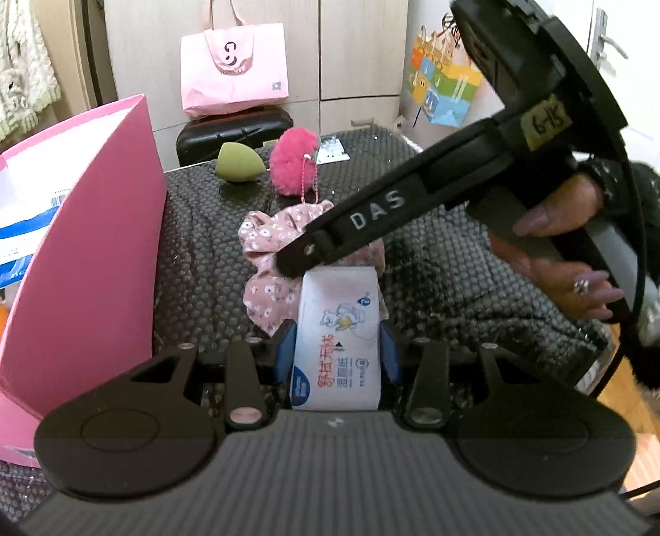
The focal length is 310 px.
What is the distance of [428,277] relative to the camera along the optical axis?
21.6 centimetres

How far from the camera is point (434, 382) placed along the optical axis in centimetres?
7.4

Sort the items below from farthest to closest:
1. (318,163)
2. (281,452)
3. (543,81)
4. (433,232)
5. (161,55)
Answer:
(161,55) > (318,163) > (433,232) > (543,81) > (281,452)

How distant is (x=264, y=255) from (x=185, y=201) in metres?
0.157

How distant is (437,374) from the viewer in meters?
0.078

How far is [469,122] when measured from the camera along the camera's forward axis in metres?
0.781

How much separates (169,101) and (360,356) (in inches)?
40.86

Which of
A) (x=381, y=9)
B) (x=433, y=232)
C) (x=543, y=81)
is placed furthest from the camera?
(x=381, y=9)

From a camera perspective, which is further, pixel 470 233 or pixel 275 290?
pixel 470 233

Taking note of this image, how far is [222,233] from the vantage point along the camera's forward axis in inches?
9.78

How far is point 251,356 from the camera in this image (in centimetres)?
9.0

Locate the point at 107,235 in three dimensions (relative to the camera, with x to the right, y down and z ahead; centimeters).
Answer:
(-11.9, -1.0, 12.9)

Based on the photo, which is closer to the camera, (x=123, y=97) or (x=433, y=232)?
(x=433, y=232)

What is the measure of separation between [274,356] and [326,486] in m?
0.066

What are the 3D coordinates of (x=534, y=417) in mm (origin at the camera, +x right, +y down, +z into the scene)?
(45, 37, 51)

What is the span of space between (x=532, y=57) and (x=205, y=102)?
2.878 ft

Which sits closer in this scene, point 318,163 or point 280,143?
point 280,143

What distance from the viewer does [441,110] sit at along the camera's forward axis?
29.81 inches

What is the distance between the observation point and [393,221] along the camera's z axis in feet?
0.386

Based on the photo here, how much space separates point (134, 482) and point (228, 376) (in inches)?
1.72

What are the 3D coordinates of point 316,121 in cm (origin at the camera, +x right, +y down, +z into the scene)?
(-6.7, -50.4, 107.8)

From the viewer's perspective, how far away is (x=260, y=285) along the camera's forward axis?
17.4 centimetres

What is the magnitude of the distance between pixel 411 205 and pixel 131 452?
11.4 cm
